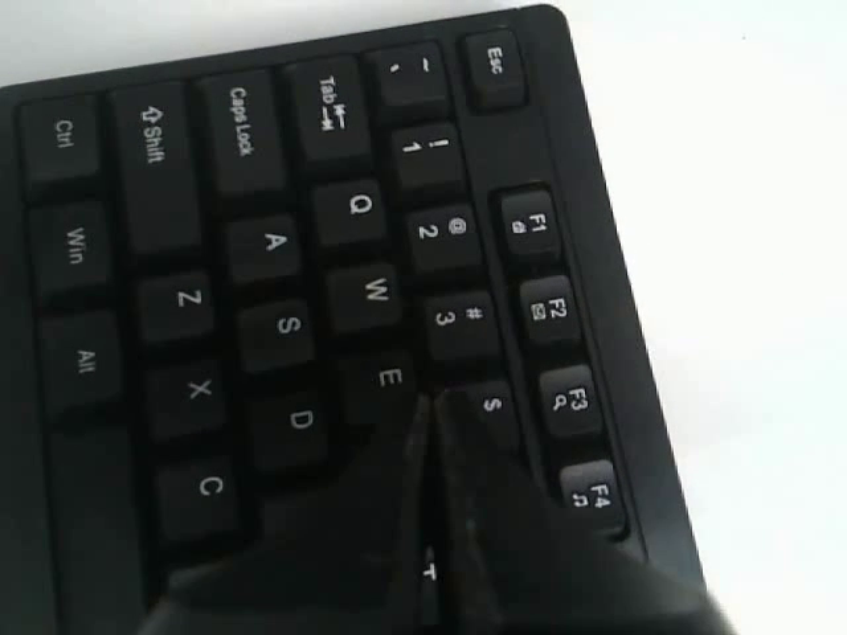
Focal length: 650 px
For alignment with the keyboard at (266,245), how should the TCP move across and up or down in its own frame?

left: 3.4 cm; up: 3.5 cm

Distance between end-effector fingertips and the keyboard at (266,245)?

about 5.7 cm

